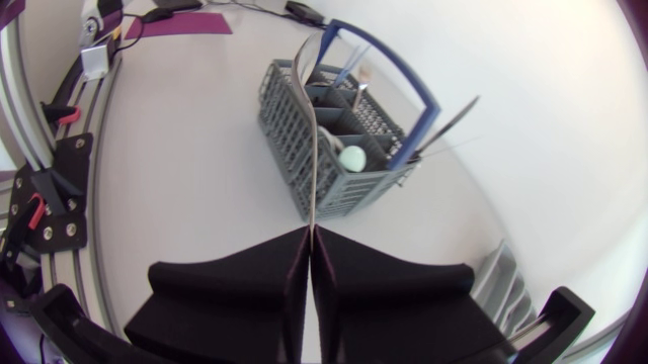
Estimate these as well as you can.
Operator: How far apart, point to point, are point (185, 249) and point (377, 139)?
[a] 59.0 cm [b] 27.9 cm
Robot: [b] 27.9 cm
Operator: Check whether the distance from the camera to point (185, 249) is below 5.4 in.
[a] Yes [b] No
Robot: [b] No
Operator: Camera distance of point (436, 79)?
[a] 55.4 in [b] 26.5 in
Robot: [b] 26.5 in
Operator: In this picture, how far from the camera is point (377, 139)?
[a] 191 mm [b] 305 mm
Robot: [b] 305 mm
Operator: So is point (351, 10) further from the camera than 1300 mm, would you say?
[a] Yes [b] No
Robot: [b] No
